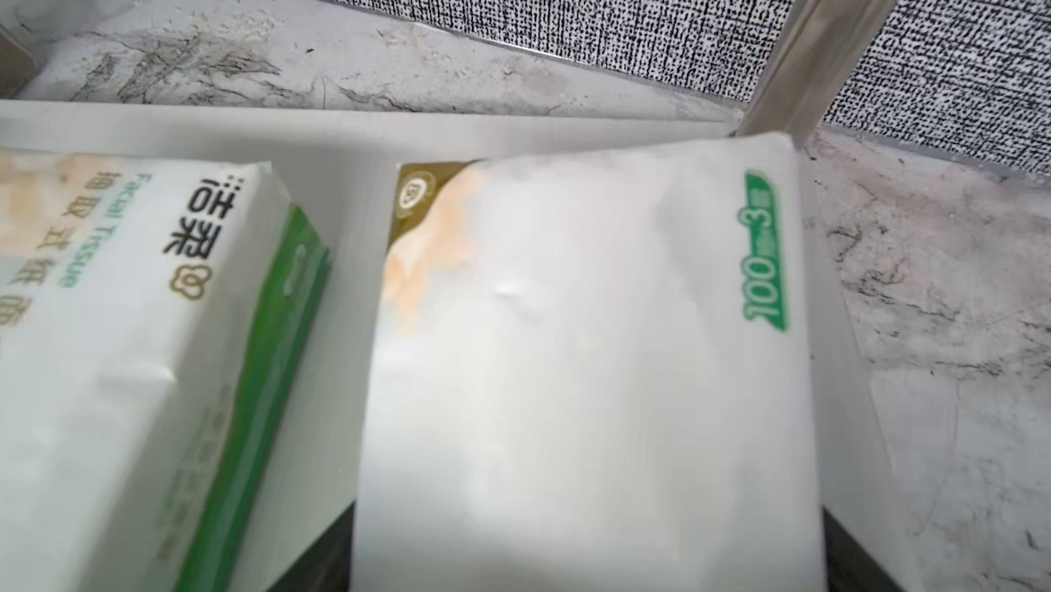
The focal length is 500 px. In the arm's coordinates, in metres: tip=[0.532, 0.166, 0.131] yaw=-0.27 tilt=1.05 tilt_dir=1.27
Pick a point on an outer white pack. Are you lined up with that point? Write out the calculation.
Outer white pack: at (106, 290)
Going straight down, the gripper lands at: (568, 556)
Gap right in the picture ≈ -0.106 m
Gap up in the picture ≈ 0.040 m
Picture right, in the arm's axes = (cos(yaw), sin(yaw)) = (cos(-0.27), sin(-0.27)) = (0.964, -0.267)
Picture up, in the arm's axes = (-sin(yaw), cos(yaw)) = (0.267, 0.964)
Move = gap right · picture right + gap up · picture up = -0.106 · (0.964, -0.267) + 0.040 · (0.267, 0.964) = (-0.092, 0.067) m
New position = tip + move = (0.532, 0.166) + (-0.092, 0.067) = (0.440, 0.233) m
Length of the move = √((-0.092)² + 0.067²) = 0.114 m
Lined up (within 0.02 m)? 0.114 ≥ 0.02, so no
